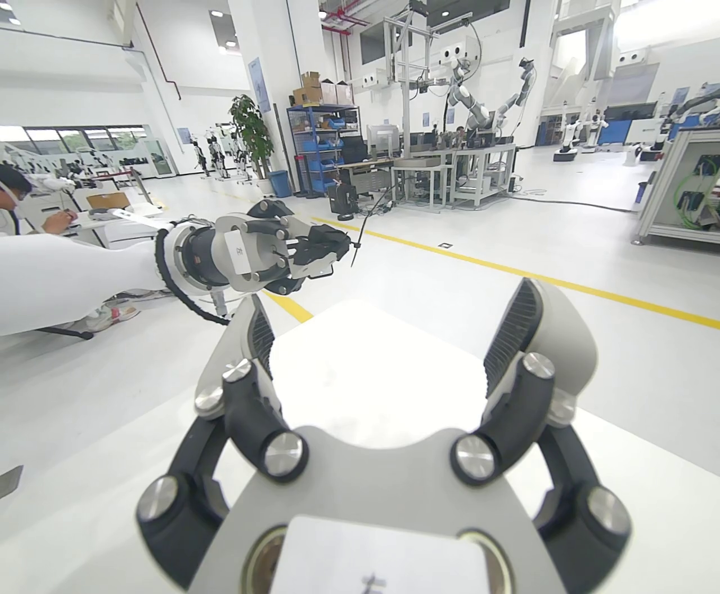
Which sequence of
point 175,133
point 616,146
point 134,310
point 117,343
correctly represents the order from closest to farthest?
point 117,343
point 134,310
point 616,146
point 175,133

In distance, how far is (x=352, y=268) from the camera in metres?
2.408

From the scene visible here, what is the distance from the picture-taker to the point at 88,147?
5097mm

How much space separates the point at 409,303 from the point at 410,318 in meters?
0.170

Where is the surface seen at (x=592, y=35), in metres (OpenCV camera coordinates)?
(3.812, -4.397, 4.515)

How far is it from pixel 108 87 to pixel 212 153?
209.8 centimetres

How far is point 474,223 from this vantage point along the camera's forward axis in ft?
10.631

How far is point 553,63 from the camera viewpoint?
4.781m

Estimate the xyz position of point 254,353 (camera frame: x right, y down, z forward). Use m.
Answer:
(-0.045, 0.027, 0.088)

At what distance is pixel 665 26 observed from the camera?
13.435 feet

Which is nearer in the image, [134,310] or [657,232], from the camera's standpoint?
[134,310]

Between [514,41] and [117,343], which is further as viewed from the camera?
[514,41]

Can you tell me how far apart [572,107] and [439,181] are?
352.7 centimetres

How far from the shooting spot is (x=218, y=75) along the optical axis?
229.93 inches

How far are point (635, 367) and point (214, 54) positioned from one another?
28.588 ft

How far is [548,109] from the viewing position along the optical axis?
5.079 meters

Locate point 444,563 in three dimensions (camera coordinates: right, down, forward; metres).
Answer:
(0.010, 0.048, 0.042)

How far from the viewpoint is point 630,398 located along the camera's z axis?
1.143m

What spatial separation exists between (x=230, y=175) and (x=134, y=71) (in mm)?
2619

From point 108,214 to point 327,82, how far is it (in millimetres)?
4164

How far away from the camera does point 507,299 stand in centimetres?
182.5

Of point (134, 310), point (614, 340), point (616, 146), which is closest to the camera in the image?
point (614, 340)

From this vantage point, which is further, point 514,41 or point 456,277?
point 514,41
